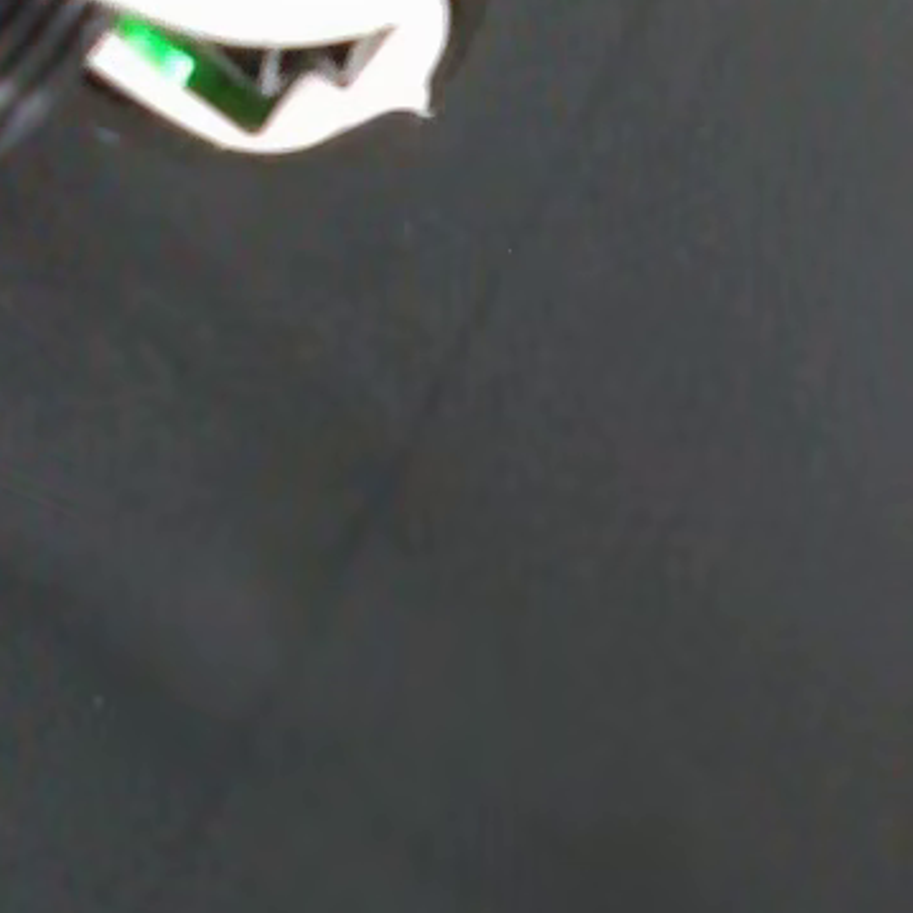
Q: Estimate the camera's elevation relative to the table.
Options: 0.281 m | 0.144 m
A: 0.281 m
